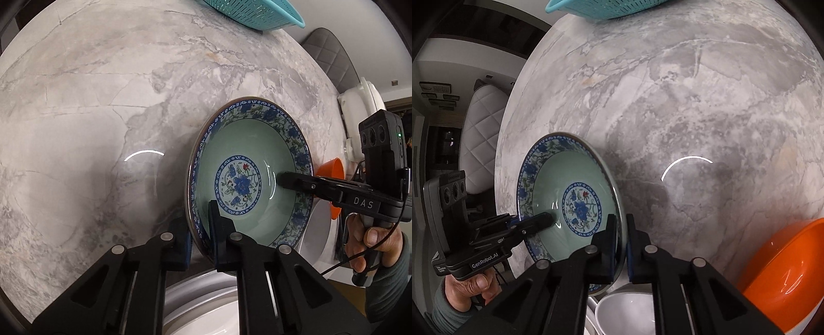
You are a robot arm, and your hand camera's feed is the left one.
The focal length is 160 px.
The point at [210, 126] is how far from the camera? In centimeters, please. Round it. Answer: 10
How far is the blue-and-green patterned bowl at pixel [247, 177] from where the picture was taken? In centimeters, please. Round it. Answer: 16
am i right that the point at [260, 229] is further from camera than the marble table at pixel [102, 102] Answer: yes
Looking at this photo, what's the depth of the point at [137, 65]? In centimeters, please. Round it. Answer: 15
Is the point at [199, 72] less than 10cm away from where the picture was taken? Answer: no
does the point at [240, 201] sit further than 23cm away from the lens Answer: no
